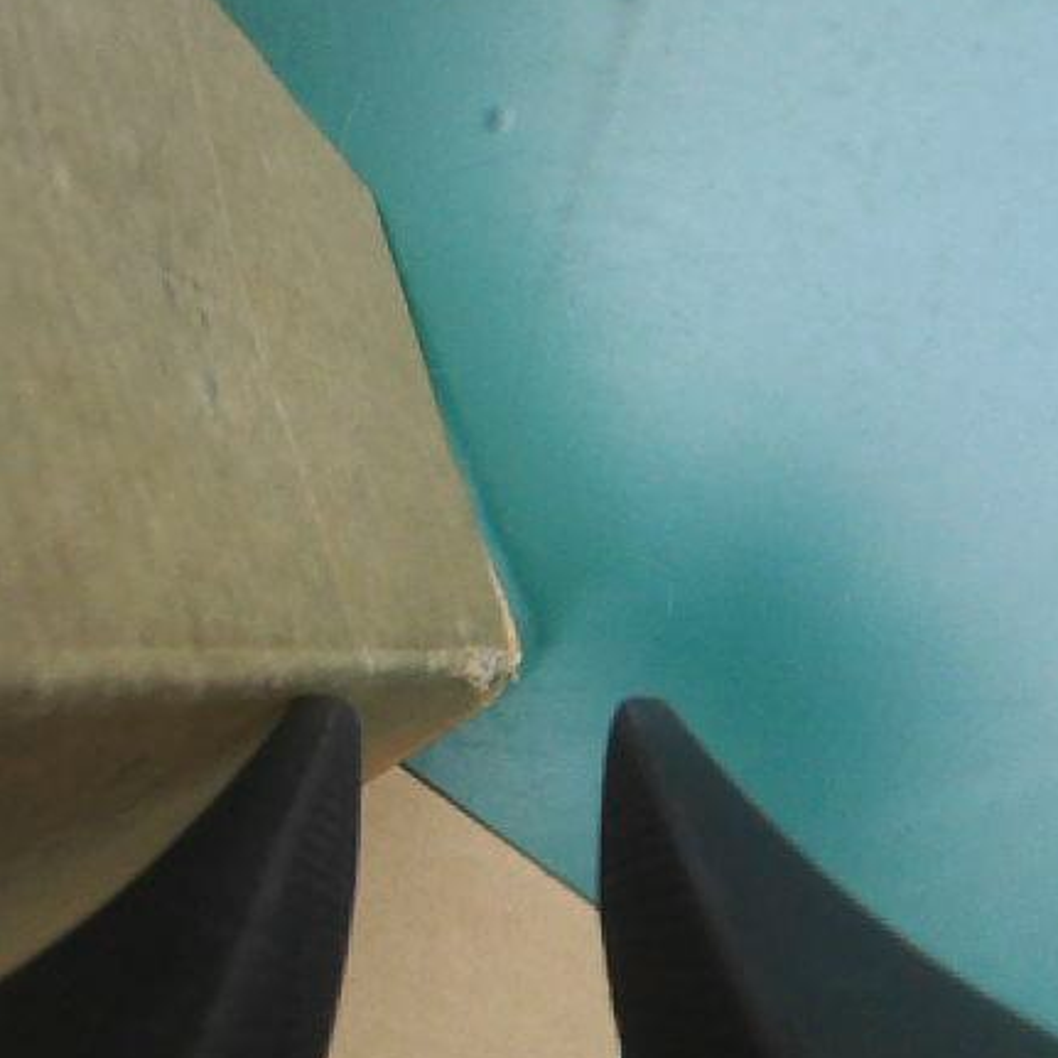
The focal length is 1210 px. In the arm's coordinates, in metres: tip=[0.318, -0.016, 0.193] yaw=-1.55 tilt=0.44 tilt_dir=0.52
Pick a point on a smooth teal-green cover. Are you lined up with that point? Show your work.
Smooth teal-green cover: pixel (826, 258)
Spot straight below the gripper: (607, 643)
Gap right in the image ≈ 0.041 m
Gap up in the image ≈ 0.075 m
Image right, in the arm's axes = (cos(yaw), sin(yaw)) = (cos(-1.55), sin(-1.55)) = (0.021, -1.000)
Image up, in the arm's axes = (-sin(yaw), cos(yaw)) = (1.000, 0.021)
Move = gap right × image right + gap up × image up = 0.041 × (0.021, -1.000) + 0.075 × (1.000, 0.021) = (0.076, -0.039) m
New position = tip + move = (0.318, -0.016) + (0.076, -0.039) = (0.394, -0.055) m
Distance to move = √(0.076² + (-0.039)²) = 0.085 m
Lined up (within 0.02 m)? 0.085 ≥ 0.02, so no
